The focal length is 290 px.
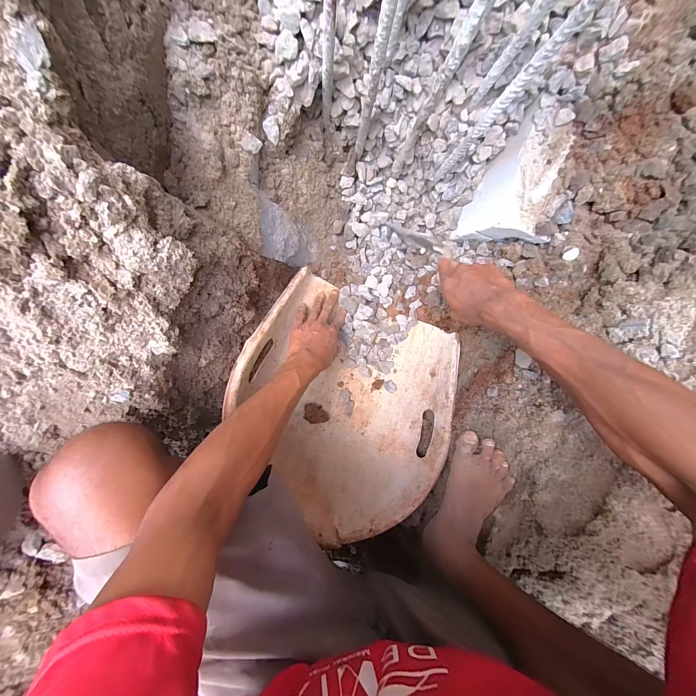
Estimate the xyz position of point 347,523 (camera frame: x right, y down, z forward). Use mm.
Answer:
(0, 295, 495)

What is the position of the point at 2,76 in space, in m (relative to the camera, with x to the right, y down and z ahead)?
(-0.258, -0.203, 0.220)

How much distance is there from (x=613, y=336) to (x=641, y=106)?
0.340 meters

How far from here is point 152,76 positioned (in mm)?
333

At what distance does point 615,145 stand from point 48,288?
0.738 meters

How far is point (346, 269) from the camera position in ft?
1.977

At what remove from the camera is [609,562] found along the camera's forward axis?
40.1cm

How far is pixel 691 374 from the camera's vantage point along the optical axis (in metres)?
0.368

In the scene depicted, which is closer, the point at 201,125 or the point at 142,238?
the point at 142,238

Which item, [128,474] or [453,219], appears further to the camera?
[453,219]

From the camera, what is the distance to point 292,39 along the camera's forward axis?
36.1 centimetres

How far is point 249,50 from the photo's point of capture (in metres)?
0.388

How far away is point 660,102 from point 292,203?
55.3 centimetres

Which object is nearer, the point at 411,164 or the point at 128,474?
the point at 128,474

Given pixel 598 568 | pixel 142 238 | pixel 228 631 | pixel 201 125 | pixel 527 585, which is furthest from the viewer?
pixel 527 585

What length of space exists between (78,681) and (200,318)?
12.73 inches

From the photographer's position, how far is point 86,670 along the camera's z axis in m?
0.163

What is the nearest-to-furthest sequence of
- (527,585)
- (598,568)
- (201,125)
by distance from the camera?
(201,125) < (598,568) < (527,585)

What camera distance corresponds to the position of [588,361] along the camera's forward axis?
0.295 m

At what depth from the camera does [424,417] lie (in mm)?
564

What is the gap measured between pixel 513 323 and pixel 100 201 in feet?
1.397

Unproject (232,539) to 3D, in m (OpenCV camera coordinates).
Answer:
(-0.127, 0.211, 0.325)

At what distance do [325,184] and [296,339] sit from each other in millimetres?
276
